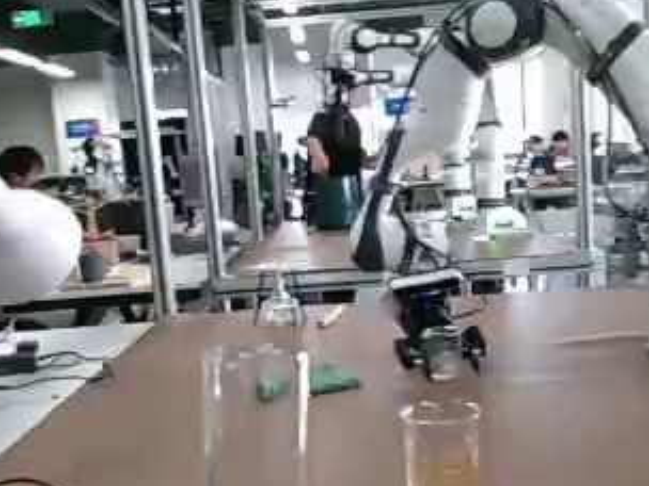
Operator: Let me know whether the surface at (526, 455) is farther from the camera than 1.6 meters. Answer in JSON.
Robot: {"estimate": false}
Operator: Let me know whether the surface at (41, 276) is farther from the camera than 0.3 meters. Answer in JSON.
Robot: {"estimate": true}
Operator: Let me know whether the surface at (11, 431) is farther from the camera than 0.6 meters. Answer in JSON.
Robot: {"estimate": true}
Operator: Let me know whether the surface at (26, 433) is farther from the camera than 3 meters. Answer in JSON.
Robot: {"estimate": false}
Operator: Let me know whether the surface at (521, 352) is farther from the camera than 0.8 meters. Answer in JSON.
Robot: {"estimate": true}
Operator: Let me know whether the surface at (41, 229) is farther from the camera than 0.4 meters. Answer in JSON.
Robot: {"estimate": true}
